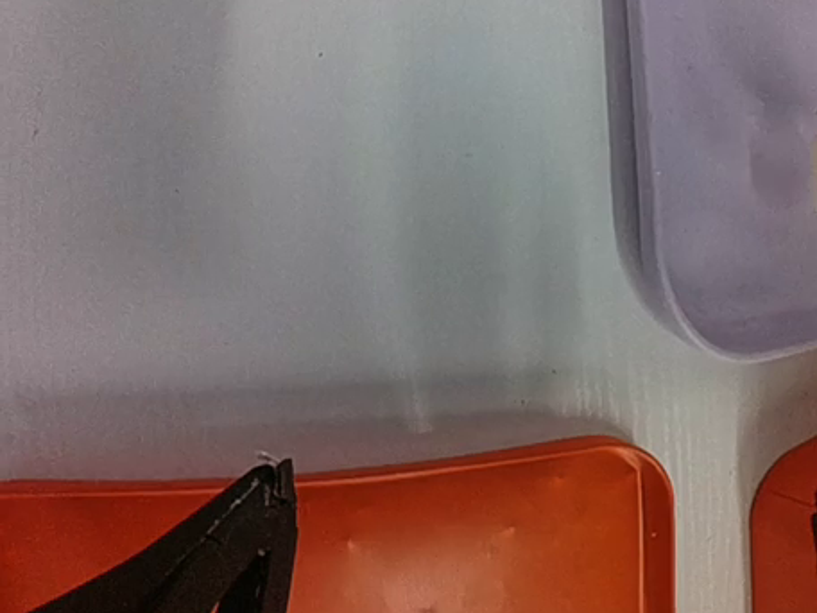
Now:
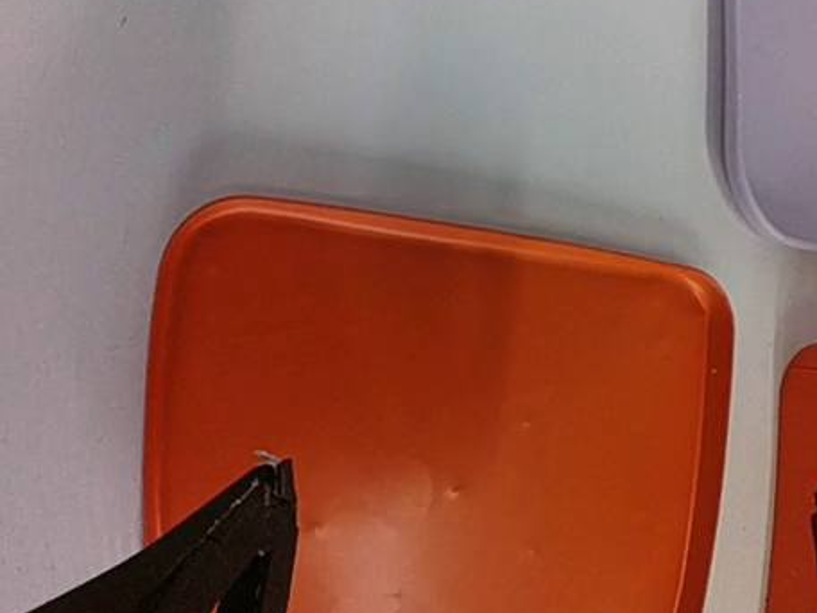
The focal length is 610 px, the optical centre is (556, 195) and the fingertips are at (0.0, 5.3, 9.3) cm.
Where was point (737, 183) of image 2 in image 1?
[661, 296]
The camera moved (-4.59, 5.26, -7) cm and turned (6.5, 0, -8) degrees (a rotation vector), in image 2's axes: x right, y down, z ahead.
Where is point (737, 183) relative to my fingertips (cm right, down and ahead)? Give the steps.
In image 1: (661, 296)
Lens distortion: small
With the camera's turn undone = (661, 296) rotated by (-6.5, 0, 8) degrees = (643, 383)
Shift in y = 383 - 183 = 200 px
Pixels from centre = 383 - 195 = 188 px
Depth = (focal length × move down - pixels from centre × move ahead) / shift = (610 × 5.26 - 188 × (-7)) / 200 = (3208.6 - (-1316)) / 200 = 4524.6 / 200 = 22.6 cm
Right of the camera ≈ 6.9 cm
Down from the camera ≈ -0.5 cm
Offset = (right, down, depth) - fingertips = (6.9, -0.5, 22.6) - (0.0, 5.3, 9.3) = (6.9, -5.8, 13.3) cm
Between the fingers? no
